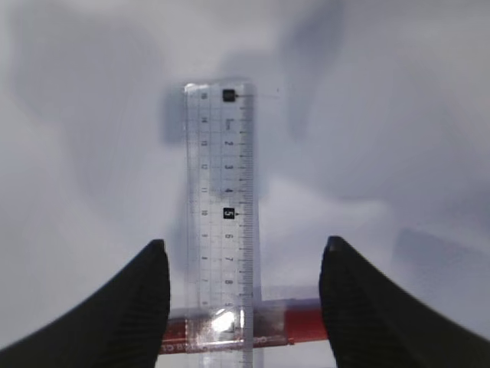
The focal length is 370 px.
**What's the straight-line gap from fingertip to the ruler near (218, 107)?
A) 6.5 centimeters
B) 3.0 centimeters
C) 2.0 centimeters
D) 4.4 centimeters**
A

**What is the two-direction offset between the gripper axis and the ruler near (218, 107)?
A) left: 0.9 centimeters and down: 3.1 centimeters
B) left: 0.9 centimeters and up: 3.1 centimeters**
B

